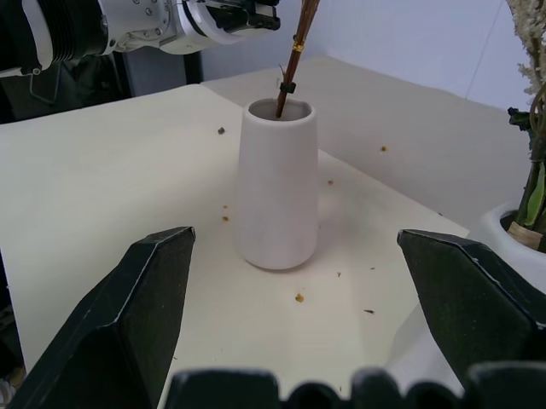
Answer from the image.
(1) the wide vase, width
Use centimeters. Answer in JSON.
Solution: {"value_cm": 6.5}
